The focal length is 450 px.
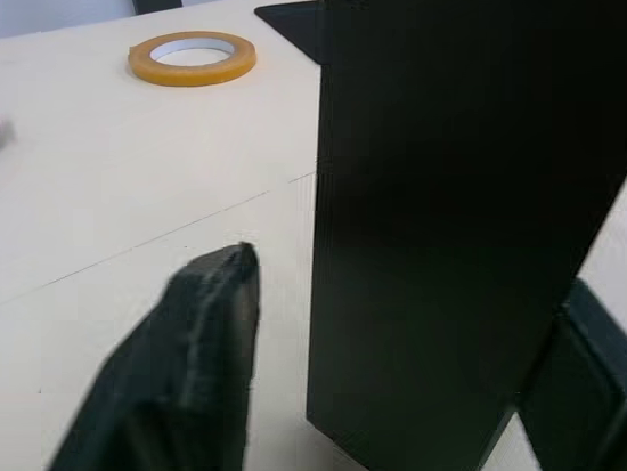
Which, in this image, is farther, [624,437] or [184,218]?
[184,218]

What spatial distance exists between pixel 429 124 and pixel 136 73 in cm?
39.7

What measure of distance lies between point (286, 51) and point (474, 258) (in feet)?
1.36

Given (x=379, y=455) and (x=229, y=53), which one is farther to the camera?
(x=229, y=53)

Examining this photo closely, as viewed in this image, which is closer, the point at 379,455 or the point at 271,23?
the point at 379,455

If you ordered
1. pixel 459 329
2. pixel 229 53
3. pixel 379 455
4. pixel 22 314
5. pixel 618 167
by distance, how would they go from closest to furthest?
pixel 618 167, pixel 459 329, pixel 379 455, pixel 22 314, pixel 229 53

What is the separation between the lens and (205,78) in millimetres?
379

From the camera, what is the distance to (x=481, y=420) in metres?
0.08

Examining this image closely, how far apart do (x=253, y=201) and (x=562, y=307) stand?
206 millimetres

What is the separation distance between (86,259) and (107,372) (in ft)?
0.60

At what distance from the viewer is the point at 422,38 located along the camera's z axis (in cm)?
6.1

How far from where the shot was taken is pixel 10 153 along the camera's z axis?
1.002ft

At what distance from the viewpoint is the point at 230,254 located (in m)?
0.08

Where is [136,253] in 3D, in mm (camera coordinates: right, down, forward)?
(-88, 9, 227)

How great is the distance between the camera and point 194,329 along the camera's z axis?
61 millimetres

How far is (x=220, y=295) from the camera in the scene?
0.219 ft

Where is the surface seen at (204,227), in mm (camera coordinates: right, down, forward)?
(-57, -4, 240)

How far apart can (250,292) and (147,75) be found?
36.8cm

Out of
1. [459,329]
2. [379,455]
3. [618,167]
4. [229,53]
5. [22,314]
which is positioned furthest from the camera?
[229,53]

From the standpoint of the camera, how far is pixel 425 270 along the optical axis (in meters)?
0.08

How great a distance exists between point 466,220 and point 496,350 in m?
0.02

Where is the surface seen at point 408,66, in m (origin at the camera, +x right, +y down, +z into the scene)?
(0.014, -0.024, 0.064)

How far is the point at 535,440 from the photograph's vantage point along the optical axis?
0.07 m
